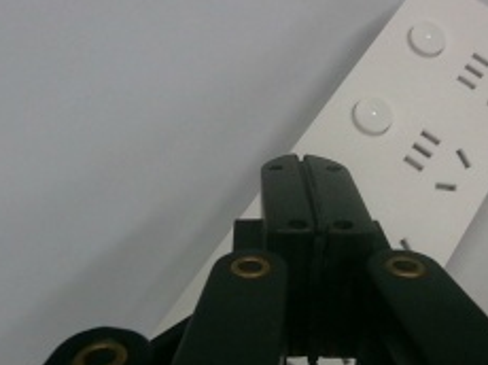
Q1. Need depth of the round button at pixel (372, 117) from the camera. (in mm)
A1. 172 mm

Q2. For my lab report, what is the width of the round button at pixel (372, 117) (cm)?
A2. 1.5 cm

